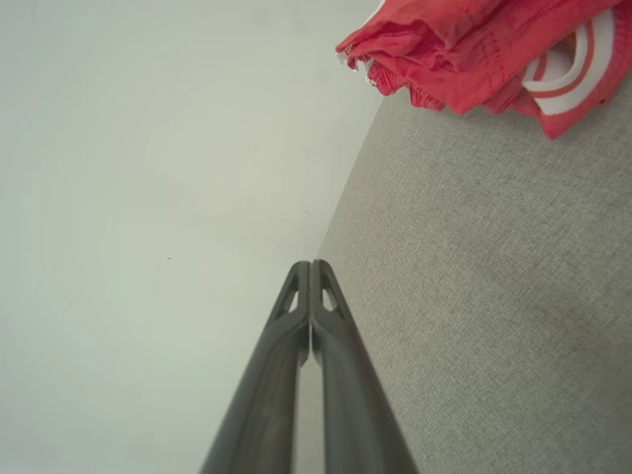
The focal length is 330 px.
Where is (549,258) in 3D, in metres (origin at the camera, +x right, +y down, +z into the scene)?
(0.118, 0.011, 0.157)

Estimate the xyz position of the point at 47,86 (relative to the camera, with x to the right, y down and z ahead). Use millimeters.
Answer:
(-443, -248, 539)

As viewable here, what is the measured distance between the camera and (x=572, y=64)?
0.465ft

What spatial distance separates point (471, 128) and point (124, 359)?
73.8cm

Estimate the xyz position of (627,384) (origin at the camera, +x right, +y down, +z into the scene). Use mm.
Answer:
(122, 57, 114)

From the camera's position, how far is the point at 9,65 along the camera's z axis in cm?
51.6

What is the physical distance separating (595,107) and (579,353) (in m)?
0.12

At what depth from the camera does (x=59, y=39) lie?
1.700 ft

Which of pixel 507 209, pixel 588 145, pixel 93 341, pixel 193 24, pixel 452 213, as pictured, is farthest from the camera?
pixel 93 341

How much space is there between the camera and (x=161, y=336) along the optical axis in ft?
2.27

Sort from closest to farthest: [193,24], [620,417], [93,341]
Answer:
[620,417]
[193,24]
[93,341]

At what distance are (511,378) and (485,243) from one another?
79mm

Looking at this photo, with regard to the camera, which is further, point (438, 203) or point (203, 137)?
point (203, 137)

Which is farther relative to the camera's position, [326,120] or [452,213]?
[326,120]

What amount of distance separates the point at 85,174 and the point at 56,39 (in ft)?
0.70

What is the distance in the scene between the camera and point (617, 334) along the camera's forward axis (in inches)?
4.83

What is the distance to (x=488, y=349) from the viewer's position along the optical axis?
172 mm

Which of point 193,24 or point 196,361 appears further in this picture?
point 196,361

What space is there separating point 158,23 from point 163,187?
10.45 inches

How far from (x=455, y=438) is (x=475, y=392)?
0.100ft

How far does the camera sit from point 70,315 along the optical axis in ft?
2.09

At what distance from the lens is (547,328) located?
148mm

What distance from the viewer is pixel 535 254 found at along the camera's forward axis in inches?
6.47
